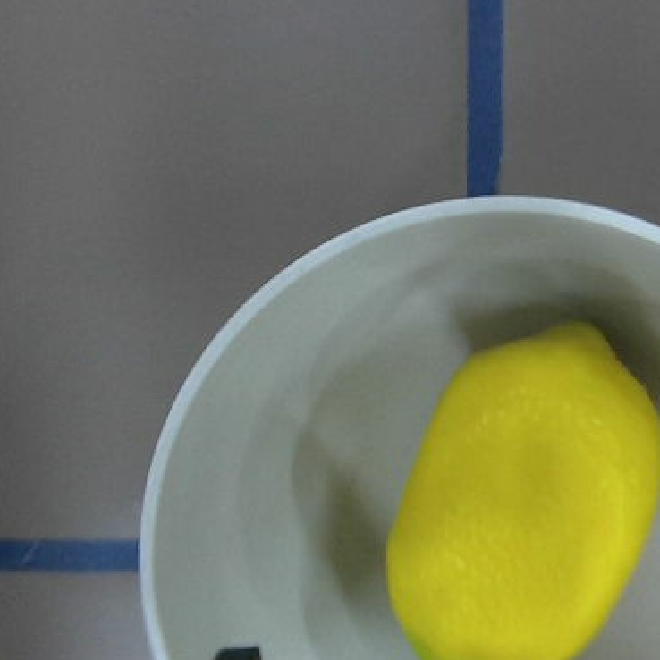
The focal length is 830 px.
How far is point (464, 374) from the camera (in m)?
0.195
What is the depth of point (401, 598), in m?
0.194
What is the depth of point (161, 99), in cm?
24.4
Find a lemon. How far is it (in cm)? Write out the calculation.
Pixel: (526, 510)
Opposite edges: (411, 470), (640, 553)
Size in the image = sqrt((640 - 411)^2 + (553 - 470)^2) = 244 px
Real size: about 5.5 cm
Depth = focal length * real size / size in the image = 830 * 5.5 / 244 = 18.7 cm
